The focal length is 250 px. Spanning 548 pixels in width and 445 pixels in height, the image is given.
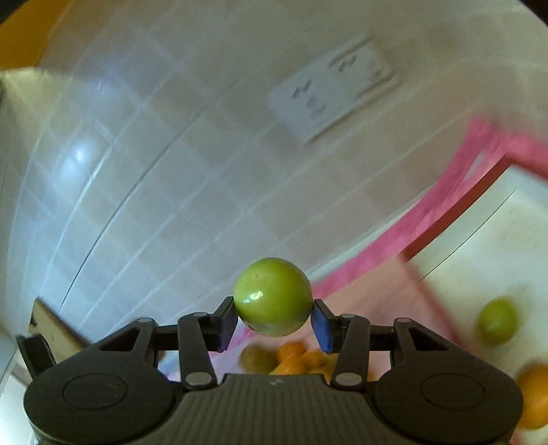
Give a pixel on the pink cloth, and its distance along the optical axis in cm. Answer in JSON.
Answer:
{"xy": [427, 212], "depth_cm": 34.6}

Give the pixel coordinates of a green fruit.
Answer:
(496, 320)

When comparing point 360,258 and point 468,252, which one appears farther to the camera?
point 360,258

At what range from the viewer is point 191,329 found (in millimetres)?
84

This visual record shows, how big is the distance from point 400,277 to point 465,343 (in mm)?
139

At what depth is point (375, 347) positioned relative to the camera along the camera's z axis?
3.50 inches

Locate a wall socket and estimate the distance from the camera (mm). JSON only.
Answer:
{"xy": [332, 89], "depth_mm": 286}

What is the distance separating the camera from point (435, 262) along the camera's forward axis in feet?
0.943

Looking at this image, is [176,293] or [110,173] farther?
[176,293]

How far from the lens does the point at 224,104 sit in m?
0.301

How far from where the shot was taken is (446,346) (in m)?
0.065

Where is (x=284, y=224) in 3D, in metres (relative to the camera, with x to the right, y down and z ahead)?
(0.015, -0.029, 0.395)

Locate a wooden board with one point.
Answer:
(51, 328)

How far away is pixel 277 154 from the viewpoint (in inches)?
13.33

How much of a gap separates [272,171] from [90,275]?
0.437 meters

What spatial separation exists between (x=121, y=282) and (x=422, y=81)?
0.637 metres

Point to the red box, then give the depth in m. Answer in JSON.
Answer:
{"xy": [455, 223], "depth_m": 0.265}

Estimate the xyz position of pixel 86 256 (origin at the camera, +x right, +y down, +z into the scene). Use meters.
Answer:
(-0.381, 0.026, 0.424)

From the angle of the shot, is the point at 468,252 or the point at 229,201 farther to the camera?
the point at 229,201

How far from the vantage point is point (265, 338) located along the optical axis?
1.389 ft

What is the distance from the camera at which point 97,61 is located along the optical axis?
9.63 inches

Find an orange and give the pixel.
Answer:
(534,401)

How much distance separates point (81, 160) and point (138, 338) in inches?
16.24
